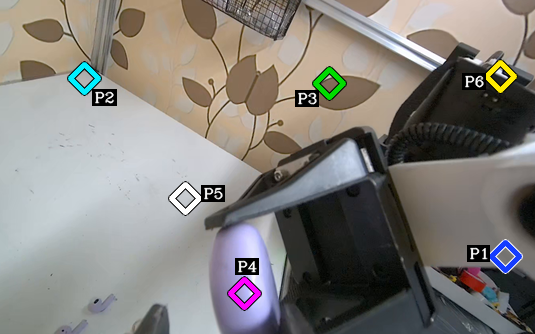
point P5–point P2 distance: 46.6 centimetres
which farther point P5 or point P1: Point P5
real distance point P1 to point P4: 10.2 centimetres
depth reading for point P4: 9.3 centimetres
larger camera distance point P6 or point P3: Point P3
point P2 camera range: 67.0 centimetres
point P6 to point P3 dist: 55.0 centimetres
